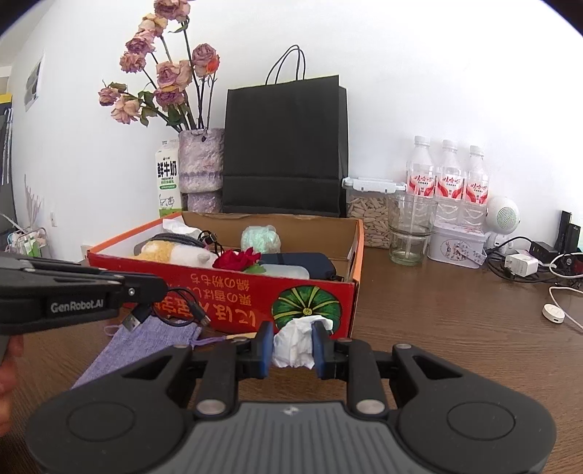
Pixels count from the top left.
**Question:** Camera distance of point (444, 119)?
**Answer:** roughly 456 mm

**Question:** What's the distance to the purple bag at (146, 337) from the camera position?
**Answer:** roughly 232 mm

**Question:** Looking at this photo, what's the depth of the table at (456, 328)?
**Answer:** roughly 257 mm

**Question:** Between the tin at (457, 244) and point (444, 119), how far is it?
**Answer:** roughly 281 mm

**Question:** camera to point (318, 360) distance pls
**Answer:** roughly 102 mm

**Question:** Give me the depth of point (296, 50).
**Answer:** roughly 494 mm

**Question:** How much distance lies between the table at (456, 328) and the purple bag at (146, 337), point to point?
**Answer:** roughly 327 mm

